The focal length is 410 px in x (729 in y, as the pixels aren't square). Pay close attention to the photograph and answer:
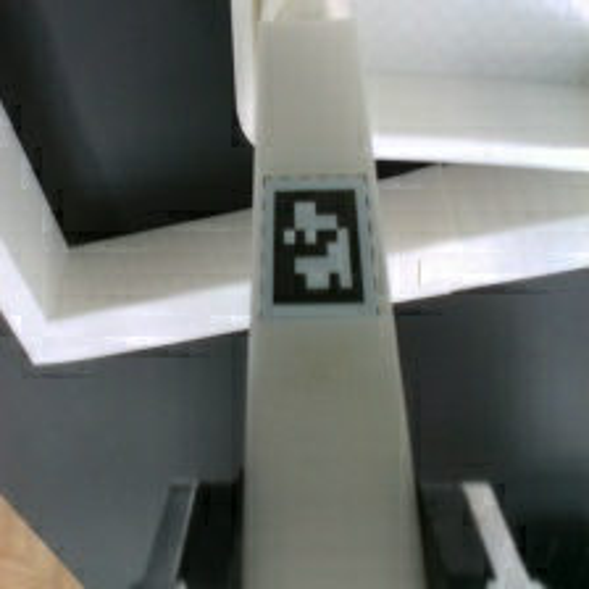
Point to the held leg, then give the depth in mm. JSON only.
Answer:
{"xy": [327, 316], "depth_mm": 84}

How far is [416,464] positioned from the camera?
33.5cm

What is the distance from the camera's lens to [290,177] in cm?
9.6

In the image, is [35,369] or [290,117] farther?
[35,369]

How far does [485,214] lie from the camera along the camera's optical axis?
19.2 cm

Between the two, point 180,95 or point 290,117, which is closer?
point 290,117

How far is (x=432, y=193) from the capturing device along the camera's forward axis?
0.663 ft

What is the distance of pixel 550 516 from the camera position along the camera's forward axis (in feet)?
1.24

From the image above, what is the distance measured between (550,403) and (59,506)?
0.41 metres

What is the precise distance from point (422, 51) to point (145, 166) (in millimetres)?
134

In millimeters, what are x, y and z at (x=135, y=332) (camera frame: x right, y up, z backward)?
(-85, -13, -218)

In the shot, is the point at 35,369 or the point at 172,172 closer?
the point at 172,172

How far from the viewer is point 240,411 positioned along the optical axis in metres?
0.30

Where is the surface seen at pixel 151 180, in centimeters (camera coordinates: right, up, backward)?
(-7.5, 3.1, -21.2)

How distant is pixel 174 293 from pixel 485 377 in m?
0.21

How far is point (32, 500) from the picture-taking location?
36.7 centimetres

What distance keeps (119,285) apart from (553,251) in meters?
0.21

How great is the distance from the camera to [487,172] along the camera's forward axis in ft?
0.66
